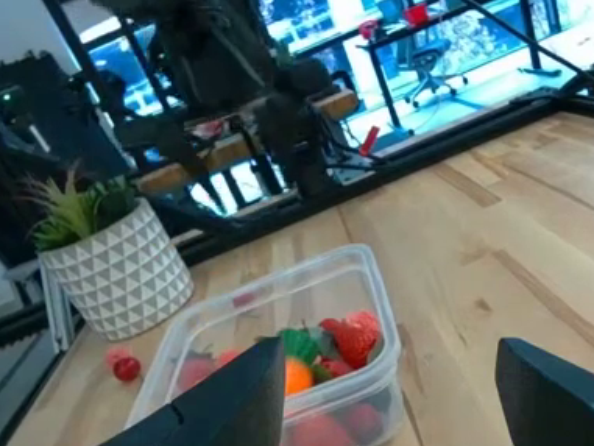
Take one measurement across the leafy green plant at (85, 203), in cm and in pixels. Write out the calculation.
Real size ≈ 9.8 cm
Endpoints: (46, 213), (135, 191)
Size in pixels = √((135 - 46)² + (213 - 191)²) = 92 px
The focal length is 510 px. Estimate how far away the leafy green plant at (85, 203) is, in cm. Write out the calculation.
Distance = focal length × real size / size in pixels = 510 × 9.8 / 92 = 54.3 cm
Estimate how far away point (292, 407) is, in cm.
26.4
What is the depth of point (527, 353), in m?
0.10
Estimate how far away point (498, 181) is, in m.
0.60
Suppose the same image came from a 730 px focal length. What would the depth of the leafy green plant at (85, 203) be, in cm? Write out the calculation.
Distance = focal length × real size / size in pixels = 730 × 9.8 / 92 = 77.8 cm
